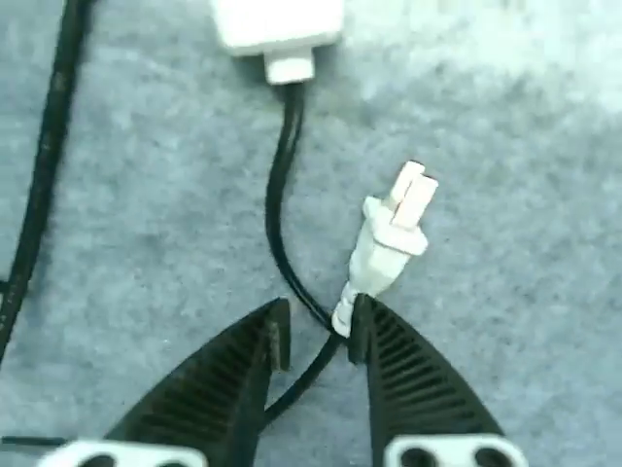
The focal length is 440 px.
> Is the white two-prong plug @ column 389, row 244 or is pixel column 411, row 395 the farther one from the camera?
white two-prong plug @ column 389, row 244
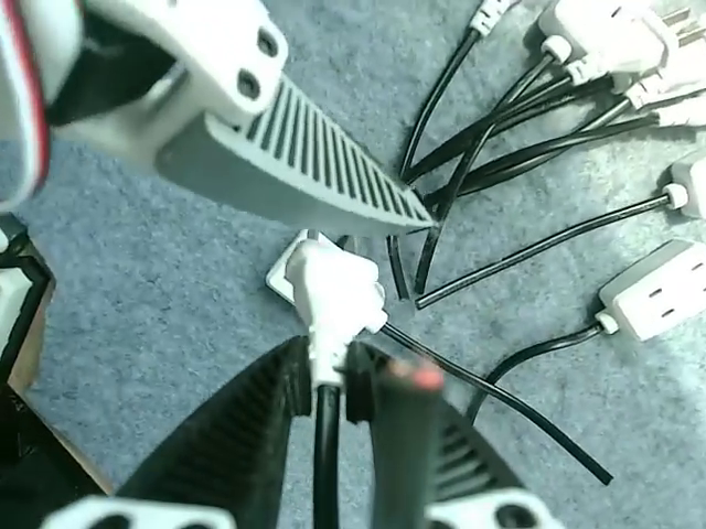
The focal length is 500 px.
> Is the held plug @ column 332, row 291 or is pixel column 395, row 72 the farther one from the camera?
pixel column 395, row 72
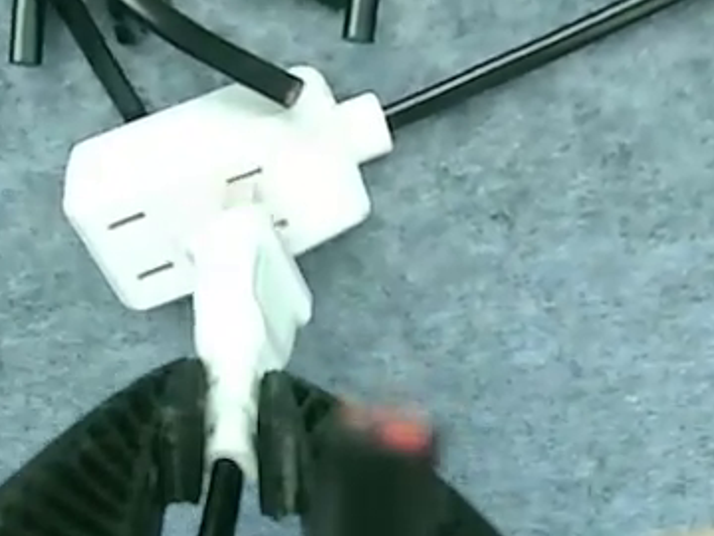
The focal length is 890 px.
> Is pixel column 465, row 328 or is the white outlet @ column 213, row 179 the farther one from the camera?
pixel column 465, row 328
